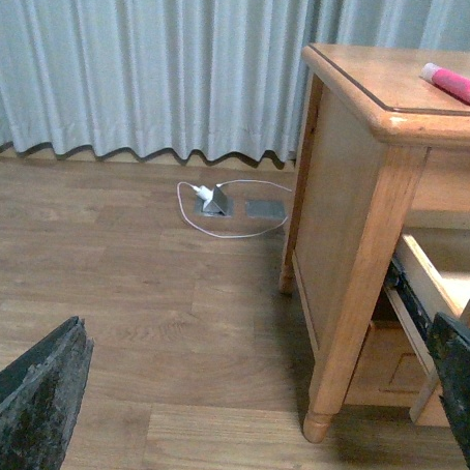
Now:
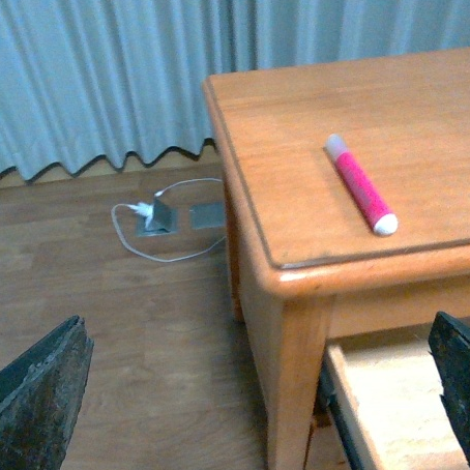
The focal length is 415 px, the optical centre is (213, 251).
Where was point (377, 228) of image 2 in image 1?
out of view
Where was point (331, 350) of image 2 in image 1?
[406, 236]
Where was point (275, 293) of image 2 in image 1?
[386, 127]
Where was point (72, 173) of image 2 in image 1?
[141, 157]
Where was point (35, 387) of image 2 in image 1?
on the gripper
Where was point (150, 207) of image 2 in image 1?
[210, 192]
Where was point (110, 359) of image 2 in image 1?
[159, 303]
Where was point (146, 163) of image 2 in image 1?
[209, 160]
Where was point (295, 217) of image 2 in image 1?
[401, 94]
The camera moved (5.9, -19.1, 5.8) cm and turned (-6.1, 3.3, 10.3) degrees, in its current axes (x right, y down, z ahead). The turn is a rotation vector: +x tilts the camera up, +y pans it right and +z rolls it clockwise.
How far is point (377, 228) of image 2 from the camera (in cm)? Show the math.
In image 1: out of view, so can't triangulate
Depth by eye ≈ 29.3 cm
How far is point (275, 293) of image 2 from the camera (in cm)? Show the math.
In image 1: (386, 127)
Lens distortion: small
Corrected for the turn = (386, 127) rotated by (6.1, -3.3, -10.3) degrees = (336, 53)
Shift in y = 53 - 293 = -240 px
Pixels from centre = 53 - 251 = -198 px
Depth = (focal length · move down - pixels from centre · move ahead) / shift = (415 · (-19.1) - (-198) · 5.8) / (-240) = (-7926.5 - (-1148.4)) / (-240) = -6778.1 / (-240) = 28.2 cm
